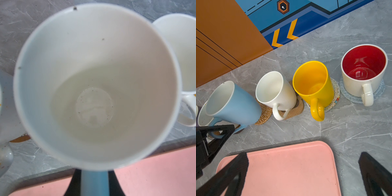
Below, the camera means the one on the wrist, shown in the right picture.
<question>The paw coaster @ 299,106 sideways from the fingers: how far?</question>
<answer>14 millimeters left or so.</answer>
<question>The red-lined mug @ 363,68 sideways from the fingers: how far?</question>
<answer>152 millimeters right or so.</answer>
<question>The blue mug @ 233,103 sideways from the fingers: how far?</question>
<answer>149 millimeters left or so.</answer>
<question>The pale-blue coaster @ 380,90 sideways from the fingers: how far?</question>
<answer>183 millimeters right or so.</answer>
